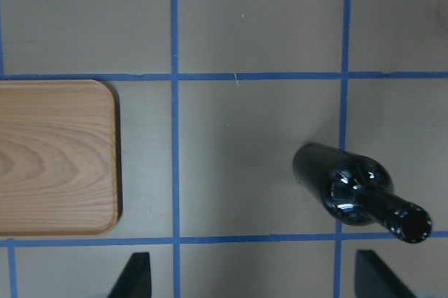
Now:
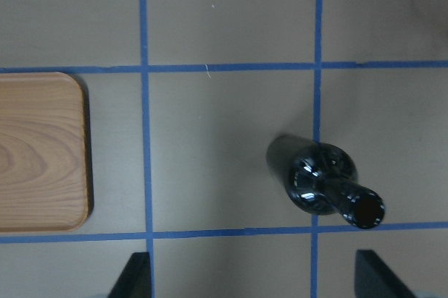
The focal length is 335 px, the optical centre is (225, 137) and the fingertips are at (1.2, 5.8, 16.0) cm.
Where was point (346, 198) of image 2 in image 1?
[394, 214]
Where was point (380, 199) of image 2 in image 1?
[427, 215]
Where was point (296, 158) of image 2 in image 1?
[332, 170]
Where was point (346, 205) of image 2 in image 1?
[394, 220]
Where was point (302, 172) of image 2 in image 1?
[339, 183]
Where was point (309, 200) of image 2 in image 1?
[345, 211]
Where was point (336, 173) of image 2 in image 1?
[374, 185]
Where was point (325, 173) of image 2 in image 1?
[365, 187]
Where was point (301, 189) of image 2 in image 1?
[337, 199]
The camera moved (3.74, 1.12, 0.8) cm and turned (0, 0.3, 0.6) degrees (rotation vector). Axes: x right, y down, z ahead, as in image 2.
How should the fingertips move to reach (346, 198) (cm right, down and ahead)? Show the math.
Match in image 1: (394, 214)
Lens distortion: small
With the camera's turn undone = (394, 214) rotated by (0, -0.3, -0.6) degrees = (393, 212)
Parallax in x = 393 − 346 = 47 px
Pixels from centre = 393 − 225 = 168 px
Depth = (focal length × move right − pixels from centre × move ahead) ÷ parallax = (335 × 3.74 − 168 × 0.8) ÷ 47 = (1252.9 − 134.4) ÷ 47 = 1118.5 ÷ 47 = 23.8 cm
Right of the camera = (x − centre x) × depth ÷ focal length = (346 − 225) × 23.8 ÷ 335 = 8.6 cm
Down from the camera = (y − centre y) × depth ÷ focal length = (198 − 137) × 23.8 ÷ 335 = 4.3 cm
Offset = (right, down, depth) − fingertips = (8.6, 4.3, 23.8) − (1.2, 5.8, 16.0) = (7.4, -1.5, 7.8) cm
Would the fingertips close on that exact spot? no
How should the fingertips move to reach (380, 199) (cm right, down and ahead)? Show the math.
Match in image 1: (427, 215)
Lens distortion: small
With the camera's turn undone = (427, 215) rotated by (0, -0.3, -0.6) degrees = (425, 213)
Parallax in x = 425 − 380 = 45 px
Pixels from centre = 425 − 225 = 200 px
Depth = (focal length × move right − pixels from centre × move ahead) ÷ parallax = (335 × 3.74 − 200 × 0.8) ÷ 45 = (1252.9 − 160) ÷ 45 = 1092.9 ÷ 45 = 24.3 cm
Right of the camera = (x − centre x) × depth ÷ focal length = (380 − 225) × 24.3 ÷ 335 = 11.2 cm
Down from the camera = (y − centre y) × depth ÷ focal length = (199 − 137) × 24.3 ÷ 335 = 4.5 cm
Offset = (right, down, depth) − fingertips = (11.2, 4.5, 24.3) − (1.2, 5.8, 16.0) = (10.0, -1.3, 8.3) cm
Would the fingertips close on that exact spot? no
